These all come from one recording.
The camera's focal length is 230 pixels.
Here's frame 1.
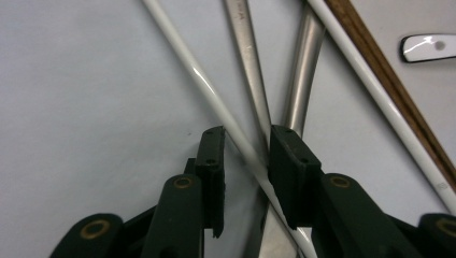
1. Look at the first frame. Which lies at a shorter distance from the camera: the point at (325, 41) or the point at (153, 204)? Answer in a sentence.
The point at (325, 41) and the point at (153, 204) differ in depth, and the closer of them is the point at (153, 204).
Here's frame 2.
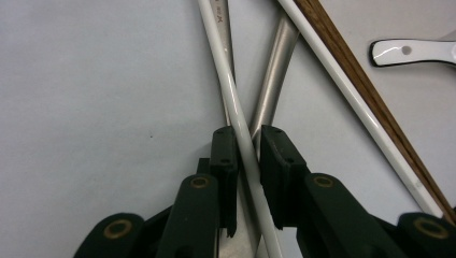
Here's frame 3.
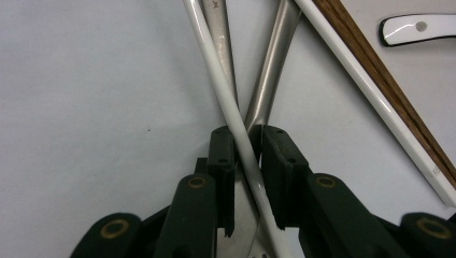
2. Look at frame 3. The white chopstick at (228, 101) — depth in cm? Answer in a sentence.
The white chopstick at (228, 101) appears at a camera distance of 9.7 cm.
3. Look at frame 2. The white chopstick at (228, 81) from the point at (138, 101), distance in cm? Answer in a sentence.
The point at (138, 101) lies at a distance from the white chopstick at (228, 81) of about 4.4 cm.
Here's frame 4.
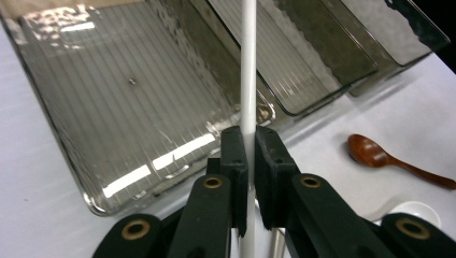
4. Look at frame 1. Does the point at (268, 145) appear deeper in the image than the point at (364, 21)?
No
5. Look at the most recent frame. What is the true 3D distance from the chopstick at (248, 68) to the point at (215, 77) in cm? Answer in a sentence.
The distance of the chopstick at (248, 68) from the point at (215, 77) is about 15.9 cm.
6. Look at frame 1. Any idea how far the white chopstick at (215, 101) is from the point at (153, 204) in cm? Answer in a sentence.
Measured point to point, the white chopstick at (215, 101) and the point at (153, 204) are 5.7 cm apart.
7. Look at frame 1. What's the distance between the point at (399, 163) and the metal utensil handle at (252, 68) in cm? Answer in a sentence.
From the point at (399, 163) to the metal utensil handle at (252, 68) it is 11.4 cm.
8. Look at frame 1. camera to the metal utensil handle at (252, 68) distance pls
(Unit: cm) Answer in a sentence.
The z-distance from the camera to the metal utensil handle at (252, 68) is 11.9 cm.
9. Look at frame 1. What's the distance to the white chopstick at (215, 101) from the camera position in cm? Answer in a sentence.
Relative to the camera, the white chopstick at (215, 101) sits at a depth of 11.6 cm.
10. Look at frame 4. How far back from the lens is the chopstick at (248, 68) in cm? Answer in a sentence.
The distance between the camera and the chopstick at (248, 68) comes out to 10.7 cm.
